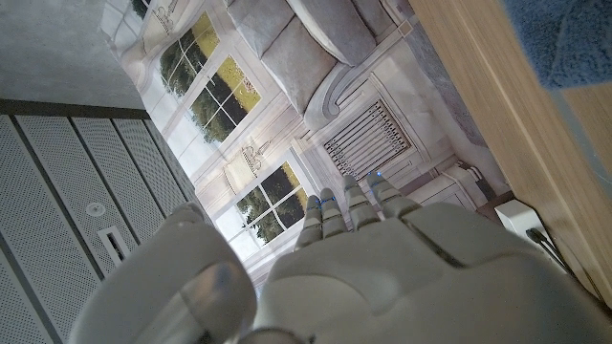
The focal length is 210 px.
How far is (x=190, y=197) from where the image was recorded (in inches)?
61.21

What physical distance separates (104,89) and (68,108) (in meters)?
0.210

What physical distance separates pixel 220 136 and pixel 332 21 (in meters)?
0.472

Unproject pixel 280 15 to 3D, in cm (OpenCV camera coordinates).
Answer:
(-5.8, -40.6, 57.8)

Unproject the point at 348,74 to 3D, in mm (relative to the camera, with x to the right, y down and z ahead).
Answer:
(124, -255, 567)

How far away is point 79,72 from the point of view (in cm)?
112.0

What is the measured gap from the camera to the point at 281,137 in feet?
2.178

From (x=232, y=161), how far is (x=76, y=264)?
3.046ft

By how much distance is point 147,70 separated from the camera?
787mm

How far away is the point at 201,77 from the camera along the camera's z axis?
690mm

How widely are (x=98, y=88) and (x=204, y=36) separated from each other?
1095 mm

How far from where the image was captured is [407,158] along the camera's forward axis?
0.566m

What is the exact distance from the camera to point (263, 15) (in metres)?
0.590

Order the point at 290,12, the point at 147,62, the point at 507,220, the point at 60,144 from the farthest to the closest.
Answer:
the point at 60,144 → the point at 147,62 → the point at 290,12 → the point at 507,220

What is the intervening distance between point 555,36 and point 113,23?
1228 mm

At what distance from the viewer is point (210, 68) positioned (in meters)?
0.672

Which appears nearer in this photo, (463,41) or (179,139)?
(463,41)

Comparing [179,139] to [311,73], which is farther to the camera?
[179,139]

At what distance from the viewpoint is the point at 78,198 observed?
3.585 feet

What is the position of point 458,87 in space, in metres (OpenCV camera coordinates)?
(0.355, -0.190, 0.483)

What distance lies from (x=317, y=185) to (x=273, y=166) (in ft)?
0.514

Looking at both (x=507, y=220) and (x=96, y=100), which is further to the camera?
(x=96, y=100)

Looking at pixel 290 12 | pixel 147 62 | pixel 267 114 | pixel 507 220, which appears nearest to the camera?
pixel 507 220
